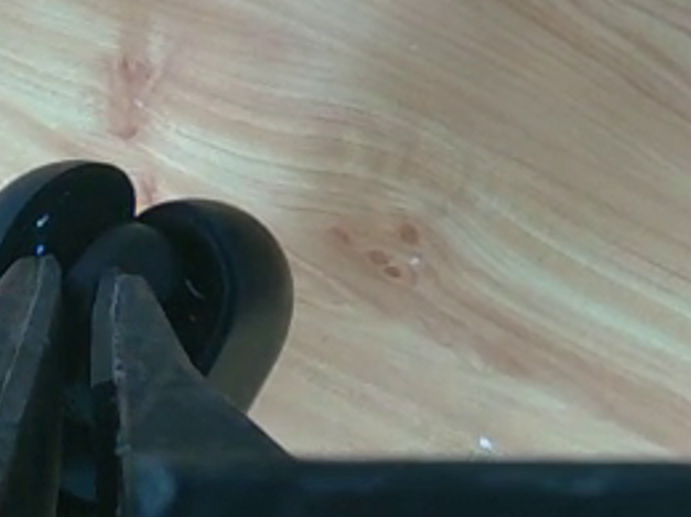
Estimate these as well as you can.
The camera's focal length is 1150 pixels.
the point at 172,401 or the point at 206,94 farther away:
the point at 206,94
the point at 401,345 depth value:
32.4 cm
3D dist the point at 206,94 to the point at 588,161:
10.5 cm
the point at 457,254 depth estimate:
31.4 cm
